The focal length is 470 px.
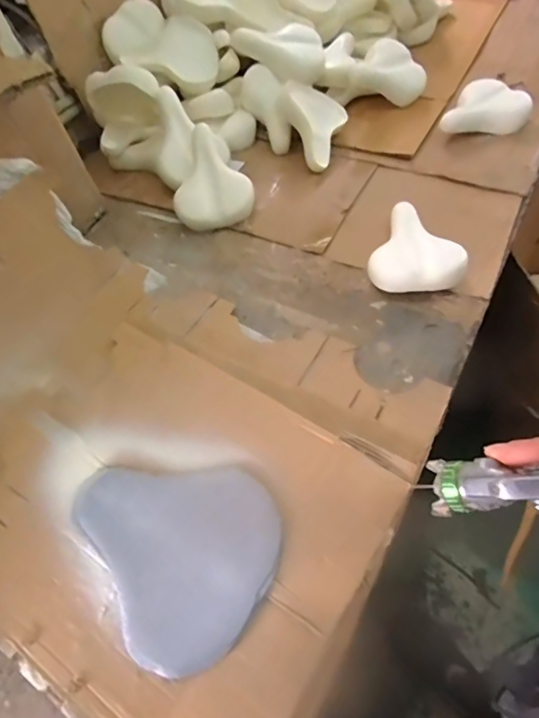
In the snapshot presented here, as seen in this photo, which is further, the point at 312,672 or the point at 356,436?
the point at 356,436

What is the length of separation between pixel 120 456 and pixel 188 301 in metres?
0.355

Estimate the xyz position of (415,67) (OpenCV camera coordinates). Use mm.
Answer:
(426, -851, 1386)

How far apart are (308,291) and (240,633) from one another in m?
0.650

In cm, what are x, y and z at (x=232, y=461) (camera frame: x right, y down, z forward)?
(-5.6, 15.9, 73.1)

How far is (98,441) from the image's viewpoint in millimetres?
797

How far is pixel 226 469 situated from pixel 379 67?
47.20 inches

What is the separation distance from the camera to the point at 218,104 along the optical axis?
136.1 cm

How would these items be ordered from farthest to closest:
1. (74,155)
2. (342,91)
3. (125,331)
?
(342,91) > (74,155) > (125,331)

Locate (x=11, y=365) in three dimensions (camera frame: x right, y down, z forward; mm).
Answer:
(-472, 12, 866)

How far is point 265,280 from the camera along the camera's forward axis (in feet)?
3.401

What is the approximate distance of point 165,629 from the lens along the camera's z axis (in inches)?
24.90

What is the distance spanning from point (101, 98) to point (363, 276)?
2.841ft

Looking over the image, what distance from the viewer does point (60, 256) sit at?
964mm

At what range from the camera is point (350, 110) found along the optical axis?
1417mm

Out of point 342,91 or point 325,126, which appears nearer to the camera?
point 325,126

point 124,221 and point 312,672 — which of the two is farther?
point 124,221

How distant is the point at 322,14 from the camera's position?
1514 mm

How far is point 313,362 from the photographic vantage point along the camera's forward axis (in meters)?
0.863

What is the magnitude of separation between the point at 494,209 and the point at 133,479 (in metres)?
1.022

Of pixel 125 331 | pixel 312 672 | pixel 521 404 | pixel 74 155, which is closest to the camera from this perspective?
pixel 312 672

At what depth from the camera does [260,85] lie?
4.414 feet

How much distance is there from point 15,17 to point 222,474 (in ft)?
4.455
